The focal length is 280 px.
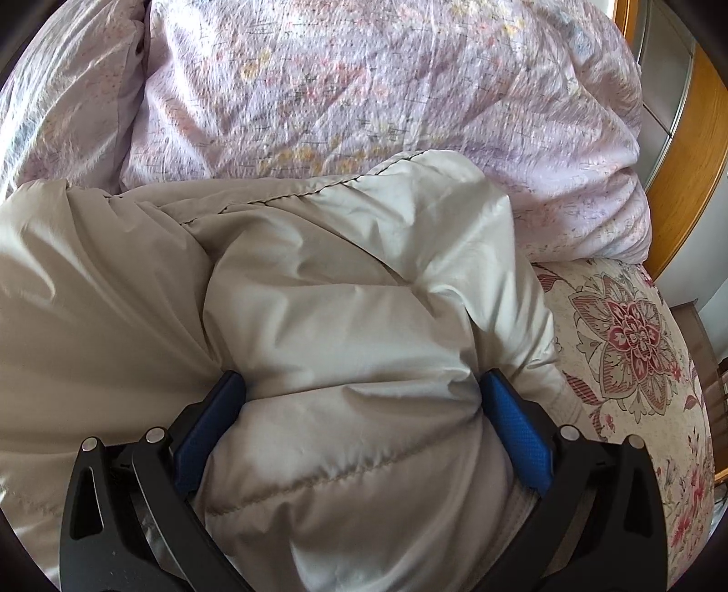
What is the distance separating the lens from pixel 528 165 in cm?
15.0

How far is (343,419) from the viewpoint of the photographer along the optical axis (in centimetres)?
7.9

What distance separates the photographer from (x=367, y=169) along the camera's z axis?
0.506 feet

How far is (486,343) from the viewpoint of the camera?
0.359 ft

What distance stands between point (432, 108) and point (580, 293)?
0.186 metres

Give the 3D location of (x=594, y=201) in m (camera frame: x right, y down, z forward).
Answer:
(0.188, -0.077, 0.159)

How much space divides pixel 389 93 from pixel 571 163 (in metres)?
0.141

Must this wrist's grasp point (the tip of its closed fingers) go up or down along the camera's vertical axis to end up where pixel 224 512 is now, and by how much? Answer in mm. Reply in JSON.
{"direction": "down", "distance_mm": 27}

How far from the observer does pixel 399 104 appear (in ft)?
0.424

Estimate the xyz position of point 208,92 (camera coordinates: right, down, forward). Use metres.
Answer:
(-0.093, -0.123, 0.117)

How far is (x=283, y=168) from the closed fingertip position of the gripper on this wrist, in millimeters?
123

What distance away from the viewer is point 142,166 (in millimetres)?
138

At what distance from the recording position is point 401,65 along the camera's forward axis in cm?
11.1

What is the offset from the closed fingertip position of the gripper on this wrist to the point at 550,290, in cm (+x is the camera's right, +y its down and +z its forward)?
(14.4, -4.1, 5.2)

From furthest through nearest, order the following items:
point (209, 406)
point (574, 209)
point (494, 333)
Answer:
point (574, 209) → point (494, 333) → point (209, 406)

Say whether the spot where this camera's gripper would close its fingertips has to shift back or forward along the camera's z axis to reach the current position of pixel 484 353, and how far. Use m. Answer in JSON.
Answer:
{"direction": "back", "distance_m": 0.019}

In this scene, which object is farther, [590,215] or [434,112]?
[590,215]

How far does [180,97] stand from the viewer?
0.118 m

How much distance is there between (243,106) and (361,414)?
17.0 centimetres

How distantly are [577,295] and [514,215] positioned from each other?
9.5 cm

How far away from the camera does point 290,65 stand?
112mm

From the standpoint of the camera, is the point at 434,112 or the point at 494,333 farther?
the point at 434,112

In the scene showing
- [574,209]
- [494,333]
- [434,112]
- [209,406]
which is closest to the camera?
[209,406]

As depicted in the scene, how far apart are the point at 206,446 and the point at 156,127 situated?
0.200 m

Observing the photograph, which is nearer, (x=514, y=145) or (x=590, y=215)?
(x=514, y=145)

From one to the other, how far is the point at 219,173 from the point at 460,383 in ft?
0.558

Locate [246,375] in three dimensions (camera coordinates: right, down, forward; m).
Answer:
(-0.046, 0.031, 0.100)
